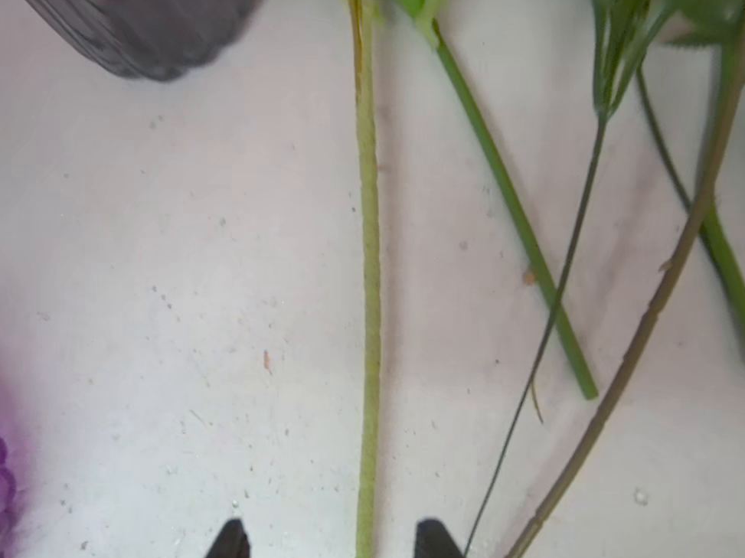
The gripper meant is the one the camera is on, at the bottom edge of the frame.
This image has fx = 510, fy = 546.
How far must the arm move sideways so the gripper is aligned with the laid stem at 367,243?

Right 1.3 cm.

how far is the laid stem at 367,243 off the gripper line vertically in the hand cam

Up 0.2 cm.

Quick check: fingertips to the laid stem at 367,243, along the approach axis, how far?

~11.9 cm.

